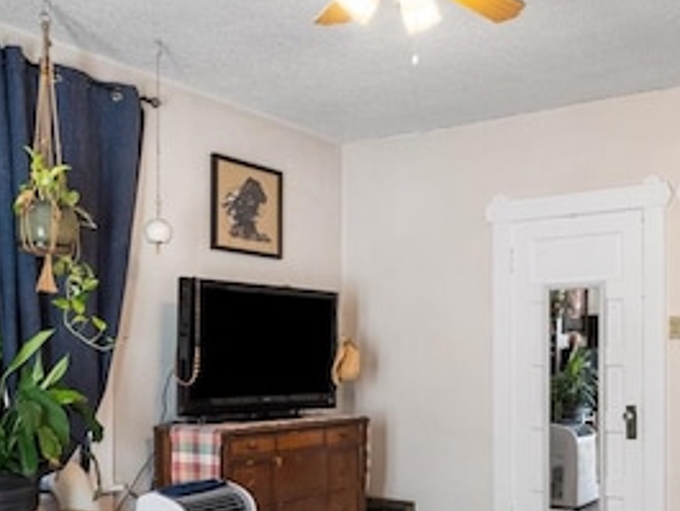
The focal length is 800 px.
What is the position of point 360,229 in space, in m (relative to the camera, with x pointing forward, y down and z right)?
(5.26, -0.15, 0.16)

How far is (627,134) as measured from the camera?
4179mm

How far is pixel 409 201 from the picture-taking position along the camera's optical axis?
5.06m

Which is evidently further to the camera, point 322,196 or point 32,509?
point 322,196

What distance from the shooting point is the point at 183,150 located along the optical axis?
4463mm

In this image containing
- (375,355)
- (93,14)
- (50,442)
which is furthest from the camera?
(375,355)

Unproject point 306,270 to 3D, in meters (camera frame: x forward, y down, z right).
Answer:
(5.06, 0.11, -0.18)

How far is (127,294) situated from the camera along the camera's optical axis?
416cm

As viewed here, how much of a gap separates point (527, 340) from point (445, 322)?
573mm

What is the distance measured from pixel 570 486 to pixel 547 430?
13.4 inches

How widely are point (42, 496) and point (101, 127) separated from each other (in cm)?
170

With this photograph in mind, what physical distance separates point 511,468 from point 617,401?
76cm

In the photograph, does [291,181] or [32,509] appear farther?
[291,181]

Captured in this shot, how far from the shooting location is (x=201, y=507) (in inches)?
131

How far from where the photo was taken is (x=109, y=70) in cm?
418

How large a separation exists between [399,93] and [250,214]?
1.09 metres

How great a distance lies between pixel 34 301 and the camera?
12.0 feet

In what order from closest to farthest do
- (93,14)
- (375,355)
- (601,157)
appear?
(93,14) → (601,157) → (375,355)

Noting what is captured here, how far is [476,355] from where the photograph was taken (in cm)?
466

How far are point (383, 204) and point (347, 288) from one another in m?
0.60

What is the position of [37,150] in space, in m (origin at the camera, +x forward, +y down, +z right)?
(3.65, -0.41, -1.21)

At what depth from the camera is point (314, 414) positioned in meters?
4.78

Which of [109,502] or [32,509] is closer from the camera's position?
[32,509]
